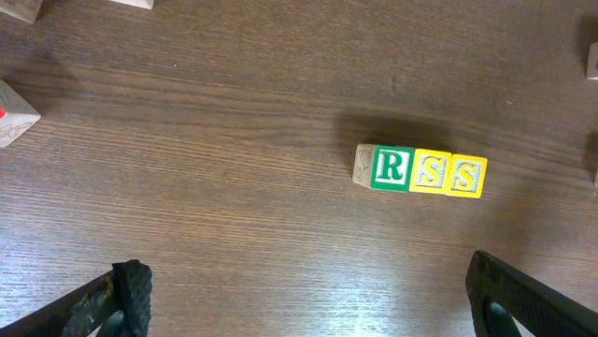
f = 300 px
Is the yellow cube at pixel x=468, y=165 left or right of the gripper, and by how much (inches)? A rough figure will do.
The lateral offset of the yellow cube at pixel x=468, y=165 from the gripper fingertips is 5 in right.
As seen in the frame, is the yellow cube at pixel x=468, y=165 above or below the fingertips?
In the frame, the yellow cube at pixel x=468, y=165 is above the fingertips.
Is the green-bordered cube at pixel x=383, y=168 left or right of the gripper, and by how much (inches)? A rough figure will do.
The lateral offset of the green-bordered cube at pixel x=383, y=168 from the gripper fingertips is 2 in right.
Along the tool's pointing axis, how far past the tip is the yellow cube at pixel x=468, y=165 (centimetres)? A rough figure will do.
For the fingertips to be even with the yellow cube at pixel x=468, y=165, the arm must advance 13 cm.
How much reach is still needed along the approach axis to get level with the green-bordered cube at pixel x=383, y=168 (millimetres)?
Along the gripper's pointing direction, the green-bordered cube at pixel x=383, y=168 lies ahead of the fingertips by 114 mm.
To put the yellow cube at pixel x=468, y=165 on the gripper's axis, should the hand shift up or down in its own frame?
In the gripper's frame, the vertical direction toward the yellow cube at pixel x=468, y=165 is down.
